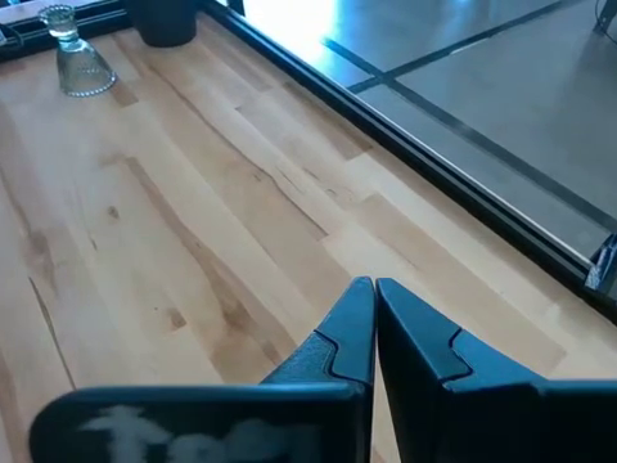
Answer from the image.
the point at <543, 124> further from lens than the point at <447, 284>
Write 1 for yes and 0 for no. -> 1
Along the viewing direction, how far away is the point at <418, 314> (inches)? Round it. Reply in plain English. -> About 3 in from the camera.
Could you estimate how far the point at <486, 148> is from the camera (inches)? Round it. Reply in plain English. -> Depth: 69 in.
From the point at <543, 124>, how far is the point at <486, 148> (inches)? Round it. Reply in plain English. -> Close to 14 in.
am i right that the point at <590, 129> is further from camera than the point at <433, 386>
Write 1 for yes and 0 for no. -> 1
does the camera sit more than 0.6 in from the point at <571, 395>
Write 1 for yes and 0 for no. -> 1
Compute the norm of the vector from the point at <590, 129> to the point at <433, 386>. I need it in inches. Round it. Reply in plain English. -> Straight line: 87 in.
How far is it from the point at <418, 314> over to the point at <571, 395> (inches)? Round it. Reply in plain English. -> Estimated: 2 in.
